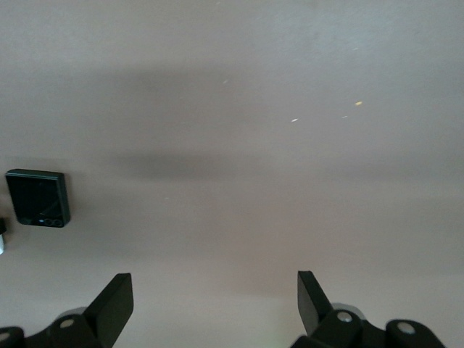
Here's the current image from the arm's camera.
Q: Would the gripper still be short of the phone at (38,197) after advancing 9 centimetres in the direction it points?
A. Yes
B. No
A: A
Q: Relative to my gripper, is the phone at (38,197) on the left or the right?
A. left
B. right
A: A
